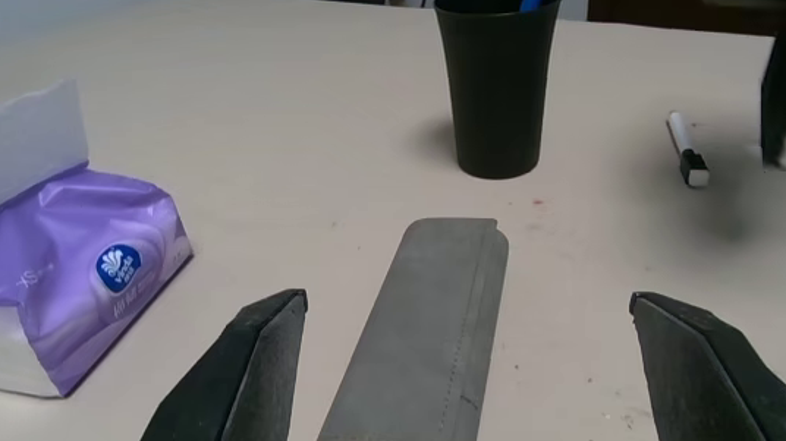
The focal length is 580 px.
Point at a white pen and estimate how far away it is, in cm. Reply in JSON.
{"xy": [695, 172], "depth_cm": 36.5}
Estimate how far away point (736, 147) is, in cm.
40.6
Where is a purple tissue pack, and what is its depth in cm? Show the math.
Location: (59, 249)
Edge pixels: (68, 82), (68, 393)
Span in the image = 393 - 82 = 311 px
Physical span: about 15.2 cm
Depth = focal length * physical span / span in the image = 580 * 15.2 / 311 = 28.3 cm
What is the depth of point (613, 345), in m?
0.265
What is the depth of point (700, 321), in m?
0.097
